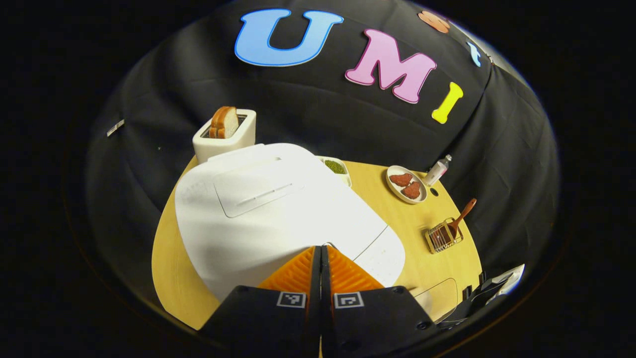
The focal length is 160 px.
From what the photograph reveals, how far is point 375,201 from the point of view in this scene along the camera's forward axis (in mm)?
484

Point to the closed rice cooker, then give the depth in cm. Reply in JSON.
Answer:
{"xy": [278, 209], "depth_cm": 17.6}

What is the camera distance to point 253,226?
154 mm

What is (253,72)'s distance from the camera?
0.336 m

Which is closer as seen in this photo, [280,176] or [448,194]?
[280,176]

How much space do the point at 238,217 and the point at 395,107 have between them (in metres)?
0.611

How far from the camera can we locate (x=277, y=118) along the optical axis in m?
0.483

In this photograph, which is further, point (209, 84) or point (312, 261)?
point (209, 84)

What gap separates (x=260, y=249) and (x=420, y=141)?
741 mm

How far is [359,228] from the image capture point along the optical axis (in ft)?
0.583

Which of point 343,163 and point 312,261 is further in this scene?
point 343,163

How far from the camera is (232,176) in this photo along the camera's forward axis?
193mm

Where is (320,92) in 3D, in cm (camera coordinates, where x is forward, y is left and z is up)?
(43.8, -0.6, 33.2)

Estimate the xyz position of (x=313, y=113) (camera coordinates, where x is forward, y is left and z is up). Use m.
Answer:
(0.498, 0.018, 0.268)

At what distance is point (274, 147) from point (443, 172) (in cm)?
73.7

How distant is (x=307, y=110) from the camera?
483 millimetres

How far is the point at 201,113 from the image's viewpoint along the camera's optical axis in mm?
385

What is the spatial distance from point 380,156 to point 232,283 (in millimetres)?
698
